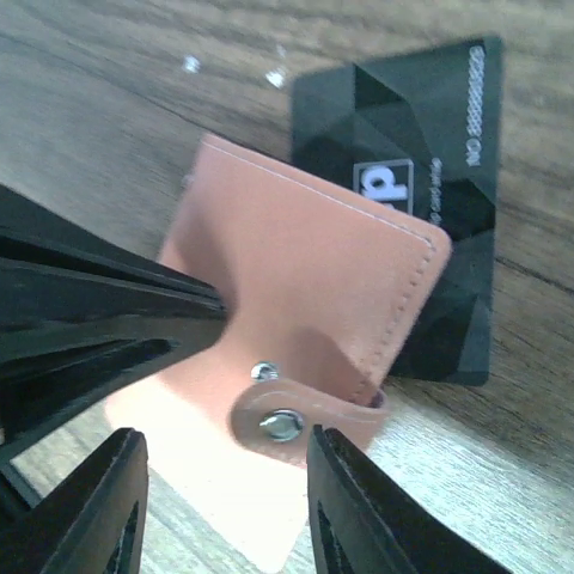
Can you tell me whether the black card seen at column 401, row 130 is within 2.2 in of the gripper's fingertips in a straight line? No.
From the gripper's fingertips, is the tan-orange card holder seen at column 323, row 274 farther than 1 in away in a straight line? Yes.
